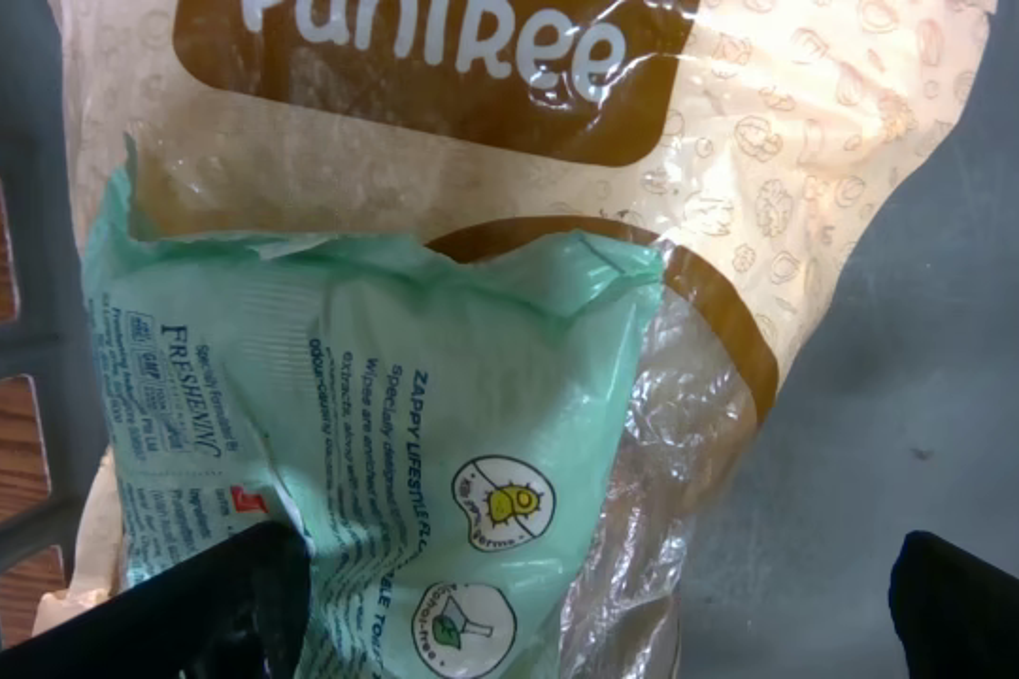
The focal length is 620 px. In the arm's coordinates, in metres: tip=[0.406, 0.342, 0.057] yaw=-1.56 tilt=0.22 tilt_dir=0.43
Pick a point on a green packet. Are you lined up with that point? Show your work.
Green packet: pixel (367, 393)
Spot straight below the gripper: (586, 557)
Offset right in the picture ≈ -0.023 m
Offset up in the picture ≈ 0.034 m
Picture right, in the arm's axes = (cos(yaw), sin(yaw)) = (cos(-1.56), sin(-1.56)) = (0.011, -1.000)
Picture up, in the arm's axes = (-sin(yaw), cos(yaw)) = (1.000, 0.011)
Move = offset right × picture right + offset up × picture up = -0.023 × (0.011, -1.000) + 0.034 × (1.000, 0.011) = (0.034, 0.023) m
Target = tip + move = (0.406, 0.342) + (0.034, 0.023) = (0.440, 0.365) m
Length of the move = √(0.034² + 0.023²) = 0.041 m
Lined up (within 0.02 m)? 0.041 ≥ 0.02, so no
